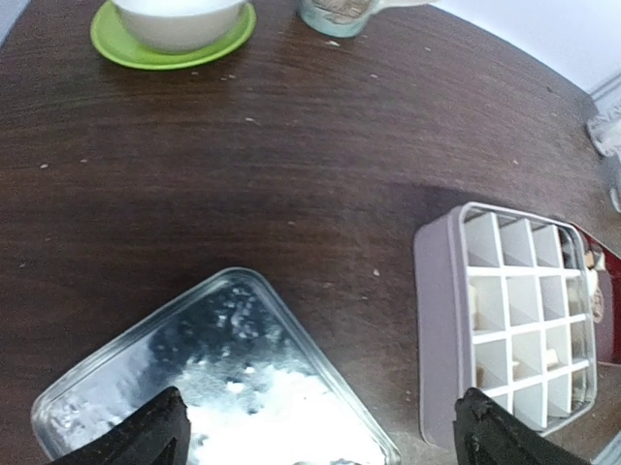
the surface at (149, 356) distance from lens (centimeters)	17.1
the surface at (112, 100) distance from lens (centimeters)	20.7
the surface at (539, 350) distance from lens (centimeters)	21.0
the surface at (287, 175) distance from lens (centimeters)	23.6
